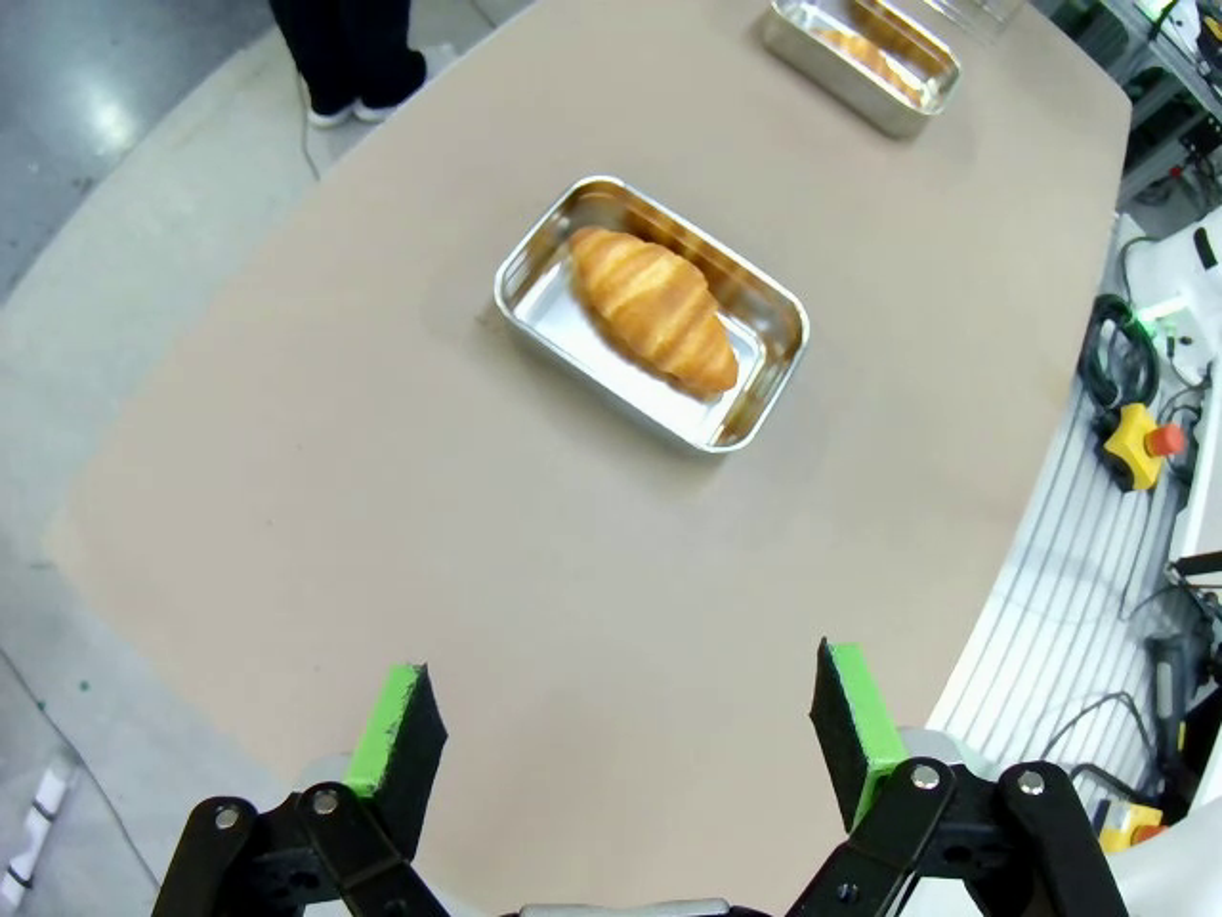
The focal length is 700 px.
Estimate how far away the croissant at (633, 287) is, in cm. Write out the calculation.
Real size ~ 14.2 cm
Edge pixels: (571, 240), (738, 367)
Size in pixels = sqrt((738 - 571)**2 + (367 - 240)**2) = 210 px
Distance from the camera = focal length * real size / size in pixels = 700 * 14.2 / 210 = 47.3 cm
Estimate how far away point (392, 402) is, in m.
0.436
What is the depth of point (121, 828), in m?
1.060
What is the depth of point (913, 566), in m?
0.478
